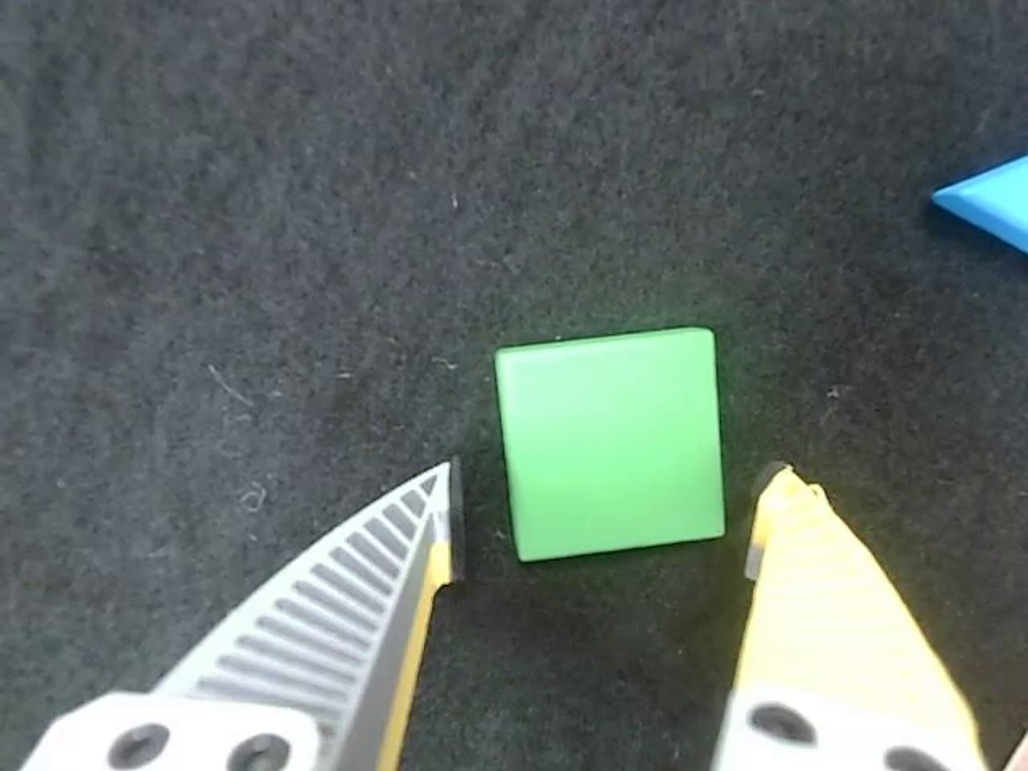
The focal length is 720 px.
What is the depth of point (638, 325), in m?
0.135
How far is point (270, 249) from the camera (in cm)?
12.9
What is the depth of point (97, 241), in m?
0.127
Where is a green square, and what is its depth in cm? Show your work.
Position in the image: (611, 442)
Edges: (504, 455), (720, 432)
Size in pixels = √((720 − 504)² + (455 − 432)²) = 217 px
Actual size ≈ 3.8 cm
Depth = focal length × actual size / size in pixels = 720 × 3.8 / 217 = 12.6 cm
